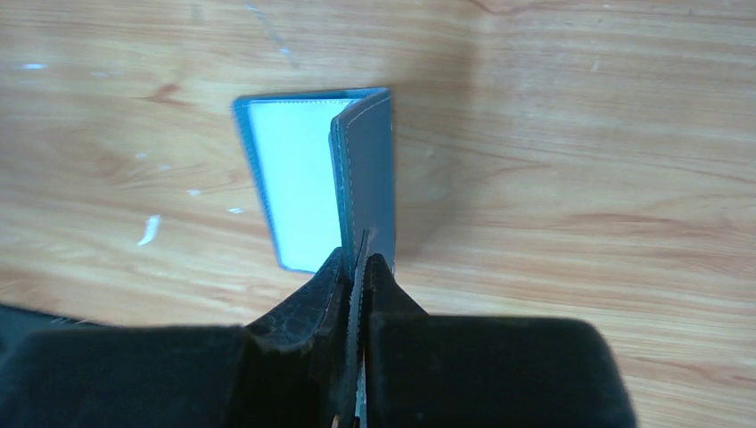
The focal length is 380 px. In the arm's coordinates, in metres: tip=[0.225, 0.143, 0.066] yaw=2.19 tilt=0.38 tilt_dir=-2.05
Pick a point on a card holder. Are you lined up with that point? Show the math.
Card holder: at (316, 134)
Where the gripper would land: (375, 212)
Offset right in the picture ≈ -0.032 m
Offset up in the picture ≈ 0.031 m
Picture right, in the arm's axes = (cos(yaw), sin(yaw)) = (cos(2.19), sin(2.19)) = (-0.580, 0.814)
Picture up, in the arm's axes = (-sin(yaw), cos(yaw)) = (-0.814, -0.580)
Move = offset right × picture right + offset up × picture up = -0.032 × (-0.580, 0.814) + 0.031 × (-0.814, -0.580) = (-0.007, -0.044) m
Target = tip + move = (0.225, 0.143) + (-0.007, -0.044) = (0.218, 0.099) m
Distance to move = √((-0.007)² + (-0.044)²) = 0.045 m
Lined up (within 0.02 m)? 0.045 ≥ 0.02, so no
